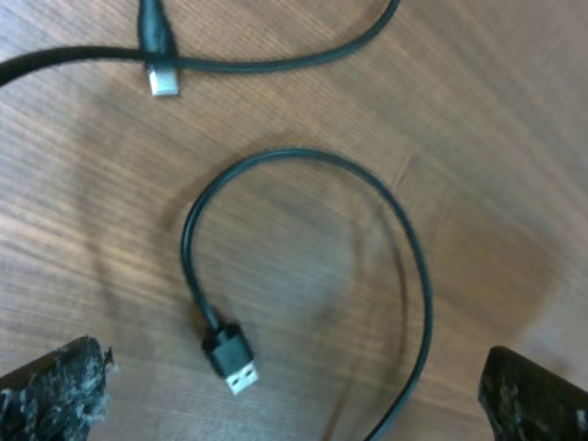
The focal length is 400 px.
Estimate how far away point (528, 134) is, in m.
0.21
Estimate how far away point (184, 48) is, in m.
0.12
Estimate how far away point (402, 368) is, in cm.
20.0
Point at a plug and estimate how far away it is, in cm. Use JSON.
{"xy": [226, 344], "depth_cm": 14.1}
